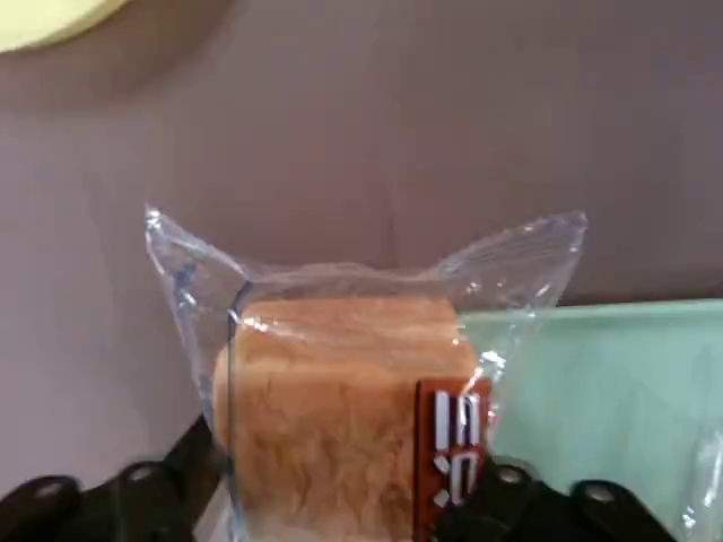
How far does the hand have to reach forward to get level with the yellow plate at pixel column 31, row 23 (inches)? About 0.4in.
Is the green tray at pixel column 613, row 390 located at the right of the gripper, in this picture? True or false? true
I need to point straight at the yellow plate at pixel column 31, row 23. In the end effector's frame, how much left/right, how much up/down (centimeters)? You'd move 10.7cm left and 13.8cm up.
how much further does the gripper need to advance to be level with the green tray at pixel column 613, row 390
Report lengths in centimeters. The green tray at pixel column 613, row 390 is 1.3cm ahead.
